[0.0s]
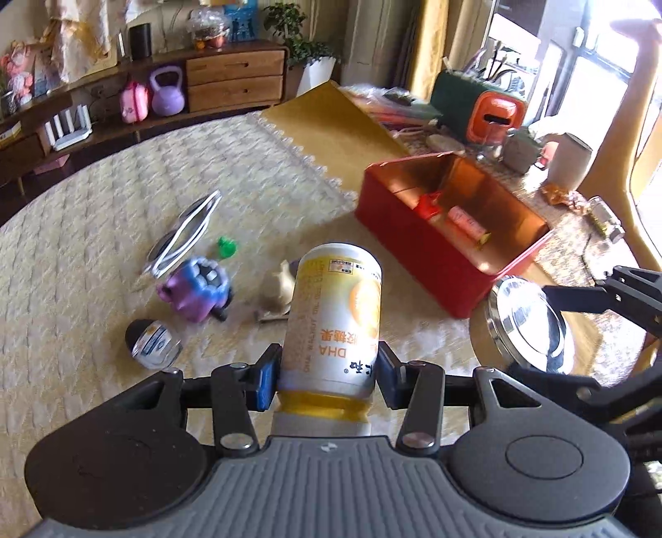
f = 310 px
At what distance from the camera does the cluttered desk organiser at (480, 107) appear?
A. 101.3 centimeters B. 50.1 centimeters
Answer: B
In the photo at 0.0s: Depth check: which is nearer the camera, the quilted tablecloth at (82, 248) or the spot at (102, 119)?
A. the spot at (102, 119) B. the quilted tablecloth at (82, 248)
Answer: B
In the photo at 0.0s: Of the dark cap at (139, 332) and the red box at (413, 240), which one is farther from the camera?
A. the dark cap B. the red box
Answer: B
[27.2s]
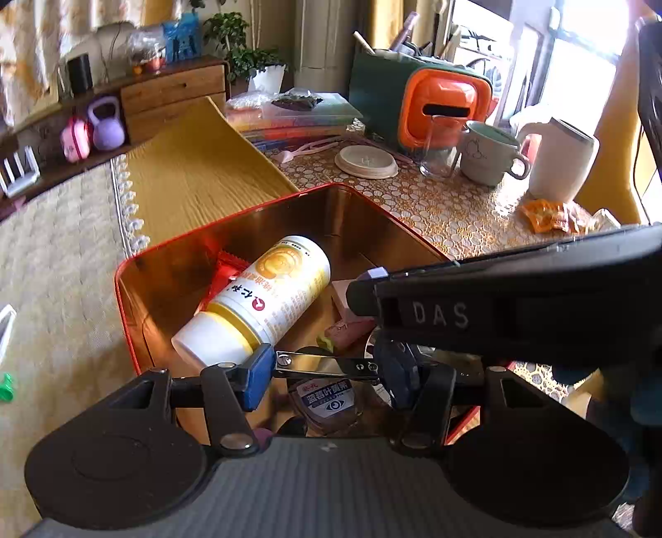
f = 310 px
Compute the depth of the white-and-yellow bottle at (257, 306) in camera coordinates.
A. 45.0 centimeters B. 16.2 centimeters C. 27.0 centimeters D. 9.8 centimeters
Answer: B
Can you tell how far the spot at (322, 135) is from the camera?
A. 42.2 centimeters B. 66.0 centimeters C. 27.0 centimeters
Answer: A
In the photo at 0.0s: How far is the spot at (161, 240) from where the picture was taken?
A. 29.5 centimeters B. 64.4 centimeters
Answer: A
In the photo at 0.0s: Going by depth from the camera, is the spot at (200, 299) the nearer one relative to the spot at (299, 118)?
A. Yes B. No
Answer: A
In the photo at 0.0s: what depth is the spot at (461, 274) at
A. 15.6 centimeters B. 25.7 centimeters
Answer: B
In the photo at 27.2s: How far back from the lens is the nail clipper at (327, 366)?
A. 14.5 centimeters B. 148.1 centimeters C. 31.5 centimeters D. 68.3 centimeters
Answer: A
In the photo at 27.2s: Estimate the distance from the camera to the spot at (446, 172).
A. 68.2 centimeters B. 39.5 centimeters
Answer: B
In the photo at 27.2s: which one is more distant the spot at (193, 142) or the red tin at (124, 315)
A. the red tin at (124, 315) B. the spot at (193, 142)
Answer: B
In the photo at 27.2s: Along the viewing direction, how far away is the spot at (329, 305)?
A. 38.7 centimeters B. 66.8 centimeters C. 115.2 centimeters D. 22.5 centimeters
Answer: D
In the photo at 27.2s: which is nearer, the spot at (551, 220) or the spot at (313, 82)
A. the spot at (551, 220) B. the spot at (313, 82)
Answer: A
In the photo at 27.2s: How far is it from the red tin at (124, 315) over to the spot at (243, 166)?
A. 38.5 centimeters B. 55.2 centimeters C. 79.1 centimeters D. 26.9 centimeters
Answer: D
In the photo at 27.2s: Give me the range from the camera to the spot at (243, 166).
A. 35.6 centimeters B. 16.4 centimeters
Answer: A
